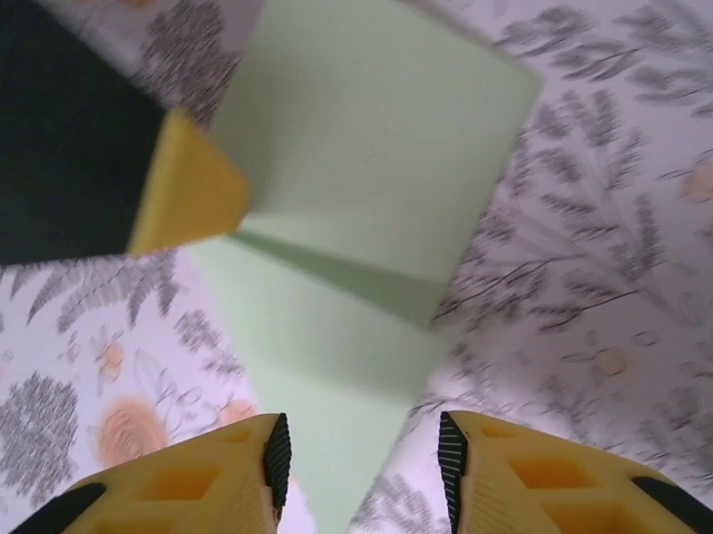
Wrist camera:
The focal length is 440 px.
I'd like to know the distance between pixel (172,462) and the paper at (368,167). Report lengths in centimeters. It's about 14.0 centimeters.
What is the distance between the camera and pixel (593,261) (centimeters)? Roughly 15.1 centimeters from the viewpoint.
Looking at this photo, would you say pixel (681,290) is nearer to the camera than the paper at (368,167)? Yes
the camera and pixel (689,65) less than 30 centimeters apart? Yes
